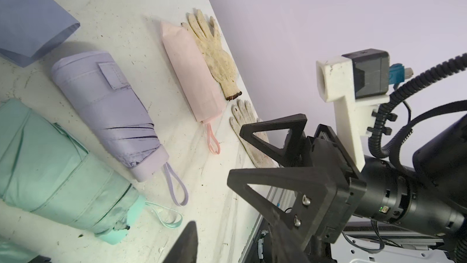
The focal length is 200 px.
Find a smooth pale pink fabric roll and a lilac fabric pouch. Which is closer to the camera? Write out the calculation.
Smooth pale pink fabric roll: pixel (201, 90), depth ≈ 37.2 cm
Lilac fabric pouch: pixel (92, 82), depth ≈ 21.9 cm
Depths: 21.9 < 37.2
Closer to the camera: lilac fabric pouch
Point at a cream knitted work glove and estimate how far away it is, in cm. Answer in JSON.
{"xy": [219, 60], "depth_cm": 49.7}
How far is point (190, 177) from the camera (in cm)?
33.9
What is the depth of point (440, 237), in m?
0.192
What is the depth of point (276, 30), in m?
0.571
